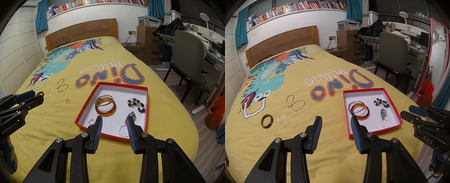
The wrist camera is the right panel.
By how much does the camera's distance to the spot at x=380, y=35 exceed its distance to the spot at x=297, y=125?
approximately 51 centimeters
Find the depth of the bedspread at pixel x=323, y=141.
approximately 24 centimeters
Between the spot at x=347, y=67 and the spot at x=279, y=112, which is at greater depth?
the spot at x=347, y=67
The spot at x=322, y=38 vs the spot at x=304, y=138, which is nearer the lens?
the spot at x=304, y=138
